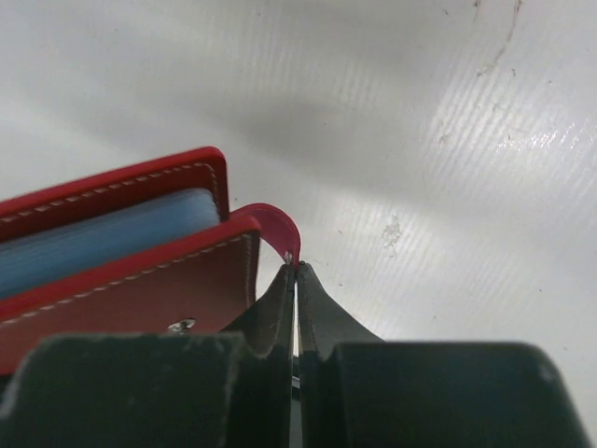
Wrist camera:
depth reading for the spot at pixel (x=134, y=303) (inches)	3.4
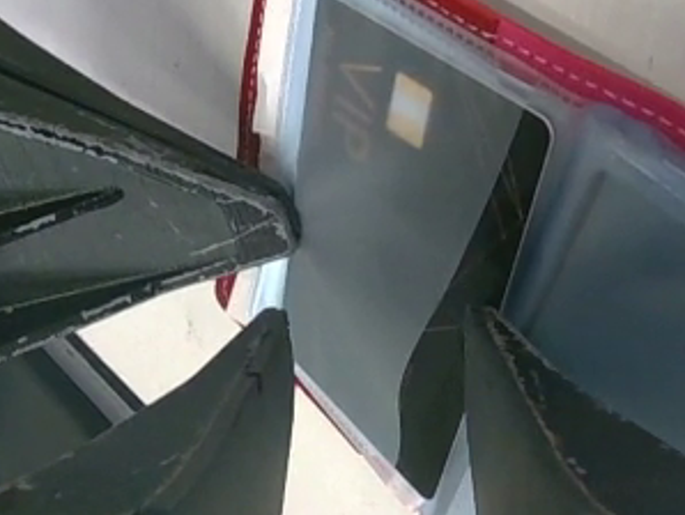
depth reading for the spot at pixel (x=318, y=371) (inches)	8.1
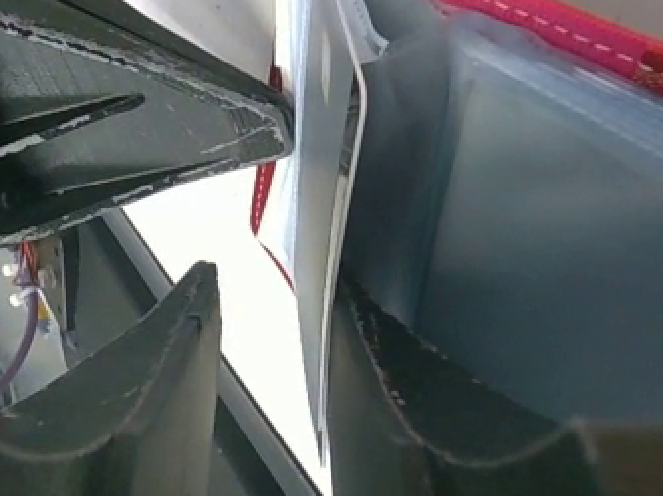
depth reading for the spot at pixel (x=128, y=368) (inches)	3.6
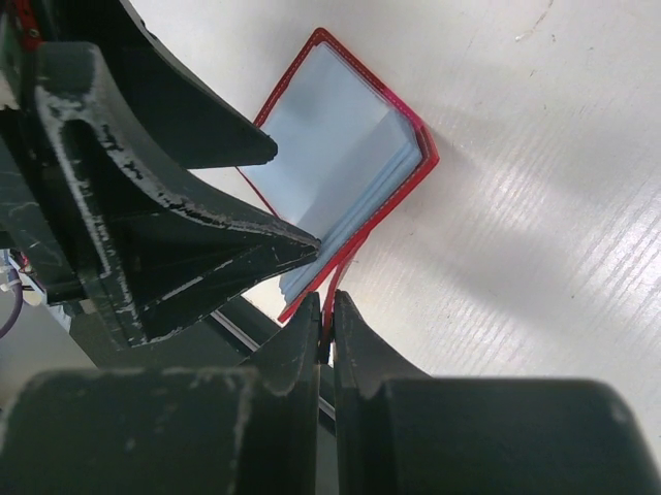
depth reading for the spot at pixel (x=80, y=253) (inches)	4.5
